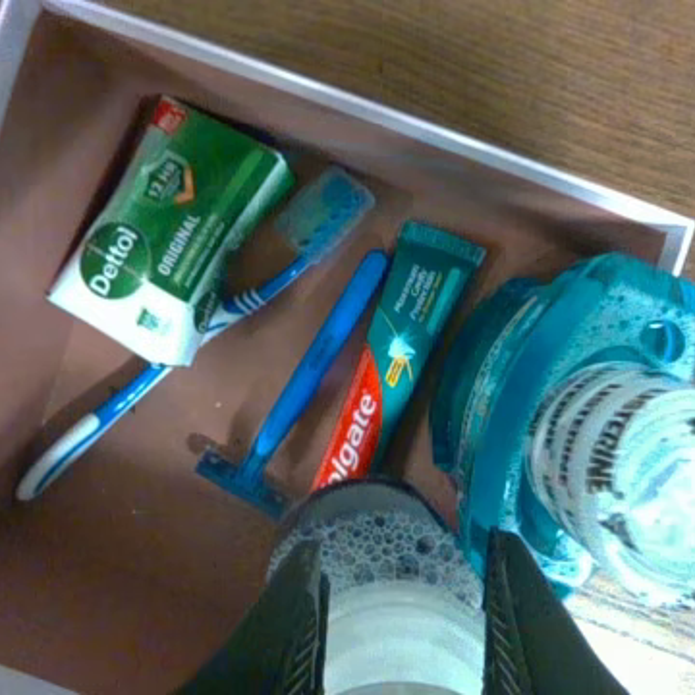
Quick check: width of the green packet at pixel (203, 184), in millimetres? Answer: 47
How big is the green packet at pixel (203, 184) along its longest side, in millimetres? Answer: 86
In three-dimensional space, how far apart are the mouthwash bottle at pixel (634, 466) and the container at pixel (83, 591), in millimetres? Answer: 233
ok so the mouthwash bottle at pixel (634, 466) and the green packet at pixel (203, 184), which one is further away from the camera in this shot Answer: green packet
